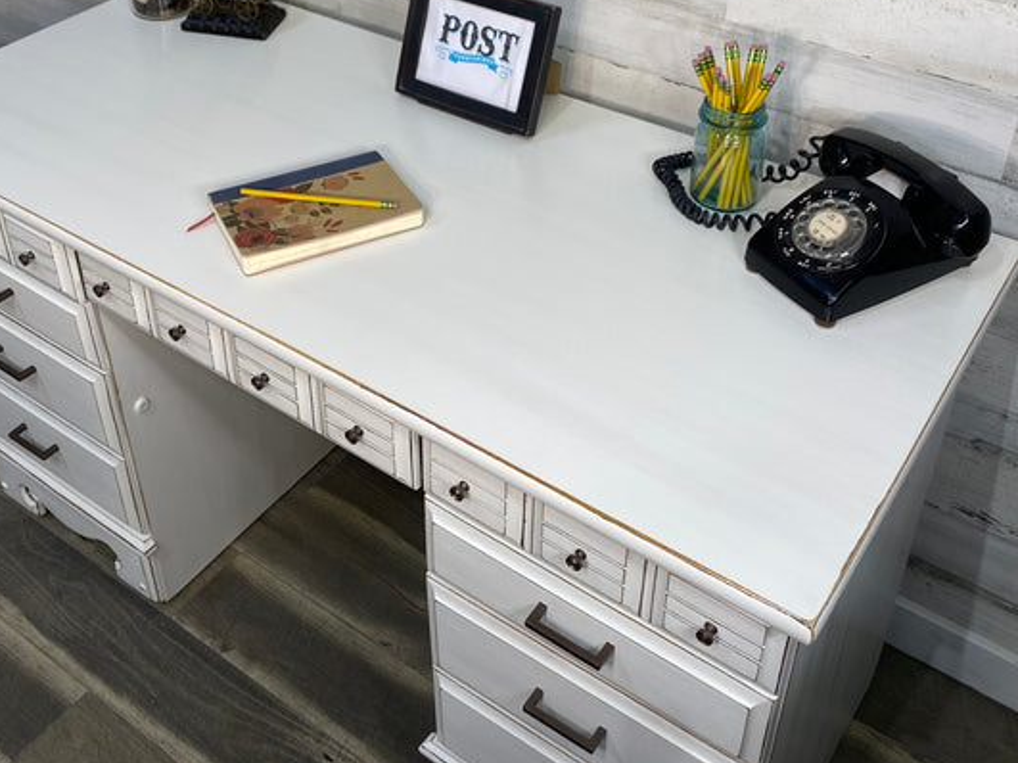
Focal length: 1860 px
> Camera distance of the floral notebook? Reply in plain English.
Measured from the camera, the floral notebook is 2.11 m away.
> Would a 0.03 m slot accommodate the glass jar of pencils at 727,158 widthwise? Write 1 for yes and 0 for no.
0
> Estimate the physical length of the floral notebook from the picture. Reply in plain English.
A ruler laid along the floral notebook would read about 0.22 m.
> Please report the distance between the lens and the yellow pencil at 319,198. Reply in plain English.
The camera sees the yellow pencil at 319,198 at a depth of 2.13 m.
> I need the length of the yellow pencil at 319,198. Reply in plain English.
Based on the photo, the length of the yellow pencil at 319,198 is estimated at 0.18 m.
